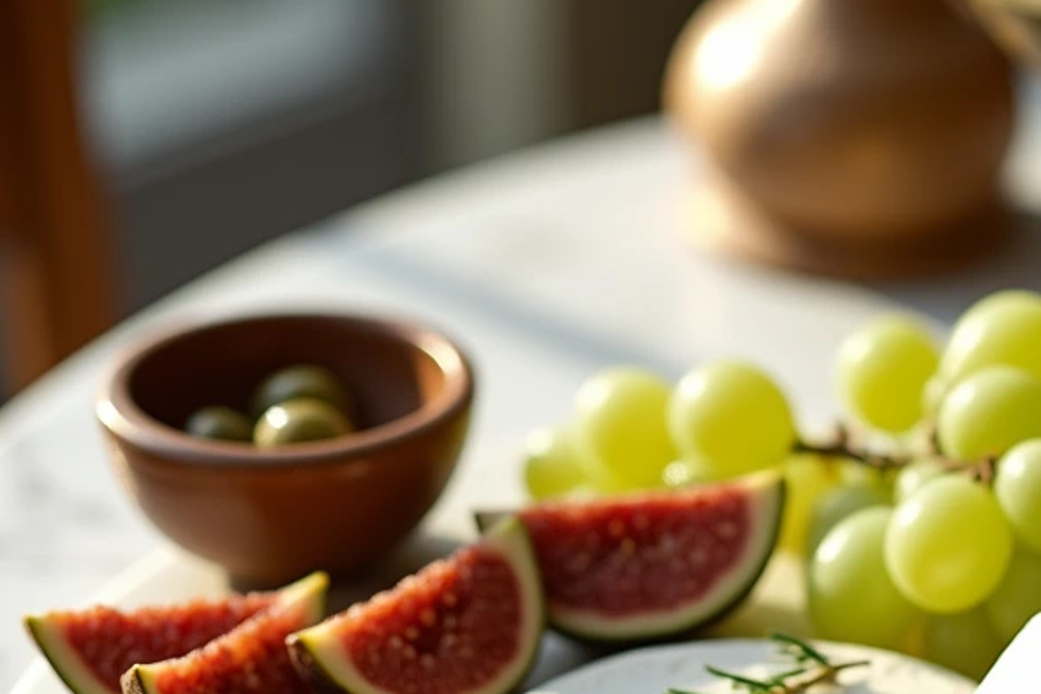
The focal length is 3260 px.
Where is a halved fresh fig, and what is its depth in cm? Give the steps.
Pixel: (652, 557)
Edges: (545, 582), (779, 524)
Span in pixels = sqrt((779 - 545)**2 + (582 - 524)**2) = 241 px
True span ~ 5.0 cm
Depth = focal length * true span / span in pixels = 3260 * 5.0 / 241 = 67.6 cm
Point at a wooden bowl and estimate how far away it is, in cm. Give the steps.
Pixel: (287, 479)
Edges: (111, 450), (465, 432)
Span in pixels = sqrt((465 - 111)**2 + (450 - 432)**2) = 354 px
True span ~ 7.4 cm
Depth = focal length * true span / span in pixels = 3260 * 7.4 / 354 = 68.1 cm
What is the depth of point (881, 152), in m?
0.858
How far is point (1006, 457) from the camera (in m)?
0.641
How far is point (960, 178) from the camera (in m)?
0.873
